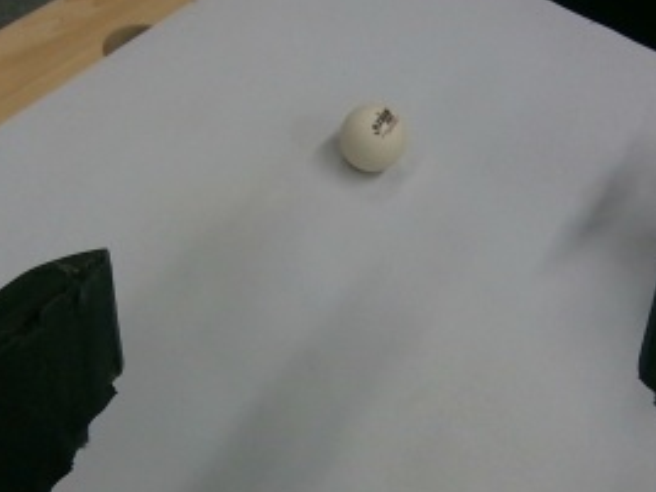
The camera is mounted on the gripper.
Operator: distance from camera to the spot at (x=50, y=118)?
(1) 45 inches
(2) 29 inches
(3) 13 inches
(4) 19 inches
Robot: 3
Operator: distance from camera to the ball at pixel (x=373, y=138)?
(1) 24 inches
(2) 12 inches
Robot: 2
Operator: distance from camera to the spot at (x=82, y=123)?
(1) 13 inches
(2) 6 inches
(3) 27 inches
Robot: 1
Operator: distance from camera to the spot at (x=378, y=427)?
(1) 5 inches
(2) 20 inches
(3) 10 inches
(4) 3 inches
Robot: 3
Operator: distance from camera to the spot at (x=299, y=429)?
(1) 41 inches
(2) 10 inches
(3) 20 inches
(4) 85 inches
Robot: 2
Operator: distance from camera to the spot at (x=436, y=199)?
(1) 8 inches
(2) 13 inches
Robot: 2
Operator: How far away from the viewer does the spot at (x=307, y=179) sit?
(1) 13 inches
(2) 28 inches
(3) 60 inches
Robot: 1
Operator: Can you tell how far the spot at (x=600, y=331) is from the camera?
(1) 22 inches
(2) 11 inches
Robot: 2
